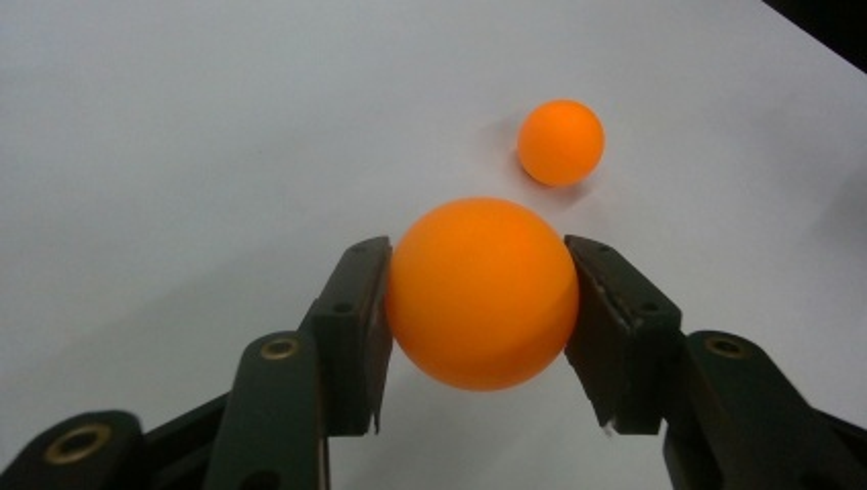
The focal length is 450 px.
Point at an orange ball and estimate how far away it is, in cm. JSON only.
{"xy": [483, 278], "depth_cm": 7.4}
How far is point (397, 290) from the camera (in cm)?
8.4
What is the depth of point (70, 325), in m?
0.138
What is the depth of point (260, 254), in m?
0.166
